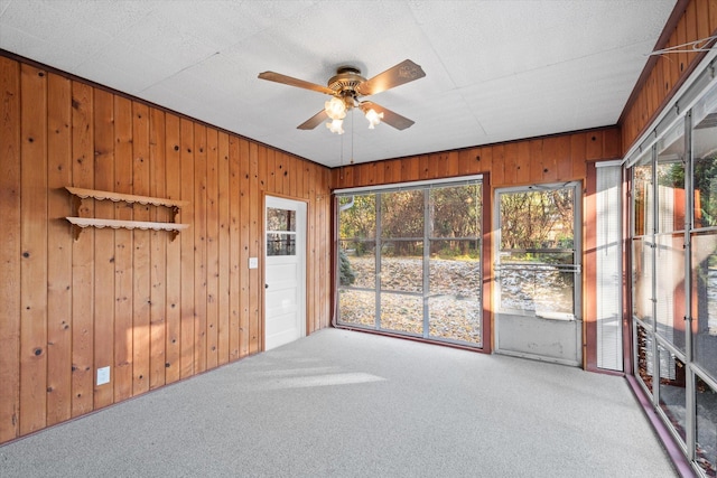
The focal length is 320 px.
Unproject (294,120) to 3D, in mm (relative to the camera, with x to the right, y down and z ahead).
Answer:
(-629, -1159, 3125)

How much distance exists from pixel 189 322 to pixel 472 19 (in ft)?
10.8

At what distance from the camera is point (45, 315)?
2199mm

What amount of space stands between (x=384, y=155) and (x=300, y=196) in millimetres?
1281

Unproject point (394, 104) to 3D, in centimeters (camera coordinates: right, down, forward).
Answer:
(31, -116, 276)

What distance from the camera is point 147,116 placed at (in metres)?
2.76

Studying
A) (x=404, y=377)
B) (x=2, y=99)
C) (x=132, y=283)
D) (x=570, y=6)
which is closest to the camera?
(x=570, y=6)

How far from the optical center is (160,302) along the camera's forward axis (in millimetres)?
2850

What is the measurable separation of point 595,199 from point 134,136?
4.42m

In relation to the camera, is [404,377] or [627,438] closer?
[627,438]

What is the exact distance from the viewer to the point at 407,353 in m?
3.83

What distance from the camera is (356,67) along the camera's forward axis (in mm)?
2146

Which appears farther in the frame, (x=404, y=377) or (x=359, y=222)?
(x=359, y=222)

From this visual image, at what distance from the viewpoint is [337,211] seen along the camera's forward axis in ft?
16.6

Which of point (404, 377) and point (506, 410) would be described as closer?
point (506, 410)

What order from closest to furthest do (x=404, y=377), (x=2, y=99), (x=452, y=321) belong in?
1. (x=2, y=99)
2. (x=404, y=377)
3. (x=452, y=321)

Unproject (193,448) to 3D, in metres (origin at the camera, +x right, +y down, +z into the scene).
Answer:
(-1.07, 1.35, 2.07)

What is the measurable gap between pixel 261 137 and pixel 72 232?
1.98 m

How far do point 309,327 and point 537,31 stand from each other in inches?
160

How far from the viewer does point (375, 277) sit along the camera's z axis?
472 centimetres

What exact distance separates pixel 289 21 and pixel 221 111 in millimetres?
1491

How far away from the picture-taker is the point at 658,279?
7.82 ft

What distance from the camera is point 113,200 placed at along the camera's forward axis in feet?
8.28
